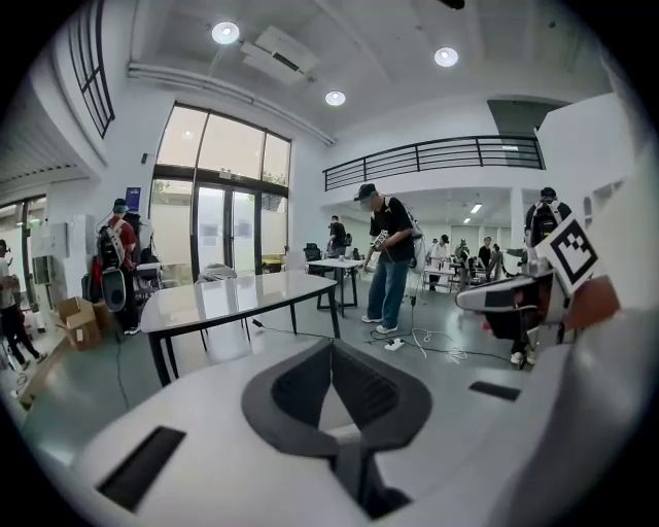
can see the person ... Yes.
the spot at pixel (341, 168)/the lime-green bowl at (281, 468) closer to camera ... Not in frame.
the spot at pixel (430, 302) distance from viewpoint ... 2.60 meters.
